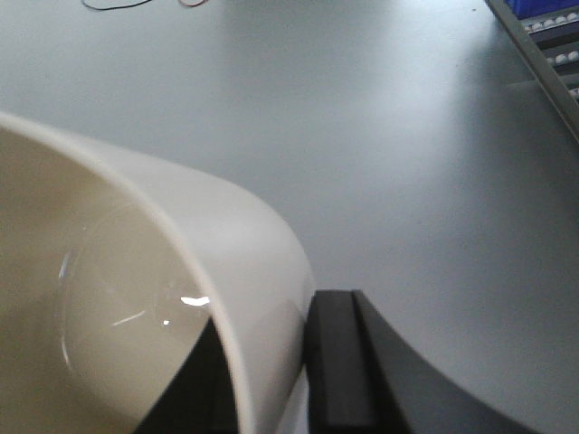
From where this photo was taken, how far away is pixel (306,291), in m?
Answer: 0.118 m
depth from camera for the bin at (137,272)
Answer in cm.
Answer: 16.1 cm
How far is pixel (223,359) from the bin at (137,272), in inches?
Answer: 3.6 in
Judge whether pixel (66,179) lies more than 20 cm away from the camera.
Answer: no
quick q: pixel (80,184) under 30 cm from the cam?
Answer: yes
